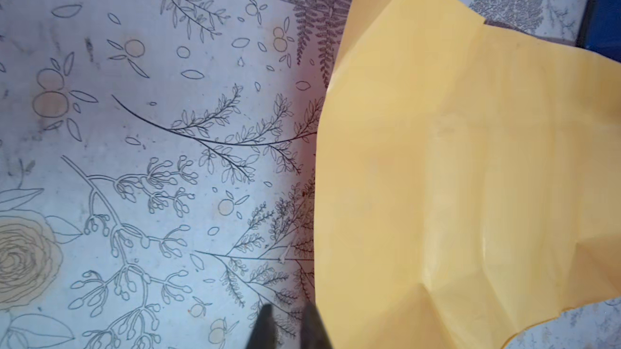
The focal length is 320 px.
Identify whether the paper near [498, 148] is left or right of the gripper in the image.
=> right
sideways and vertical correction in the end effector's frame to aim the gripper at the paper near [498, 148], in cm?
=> 20.1 to the right, 5.6 down
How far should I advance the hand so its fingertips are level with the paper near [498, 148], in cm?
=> 20.1
